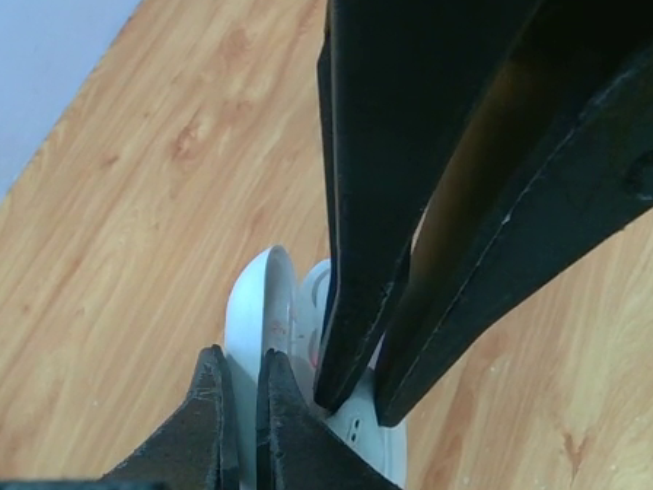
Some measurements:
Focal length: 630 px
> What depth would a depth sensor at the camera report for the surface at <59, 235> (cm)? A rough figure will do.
about 52 centimetres
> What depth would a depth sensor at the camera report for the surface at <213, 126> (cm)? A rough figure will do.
about 55 centimetres
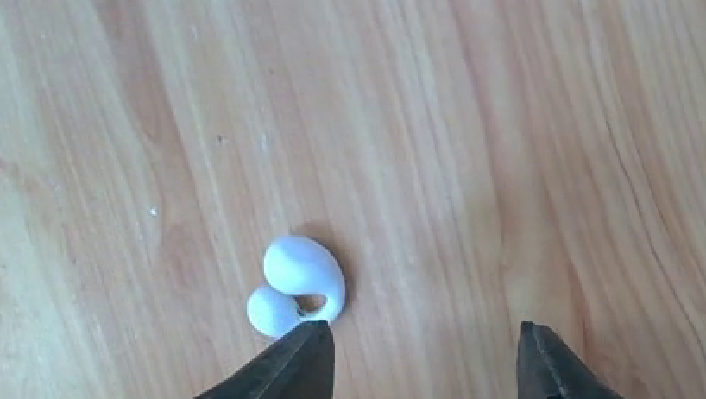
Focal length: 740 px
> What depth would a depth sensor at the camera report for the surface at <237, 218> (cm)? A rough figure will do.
about 20 centimetres
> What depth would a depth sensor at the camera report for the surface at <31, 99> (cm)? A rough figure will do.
about 22 centimetres
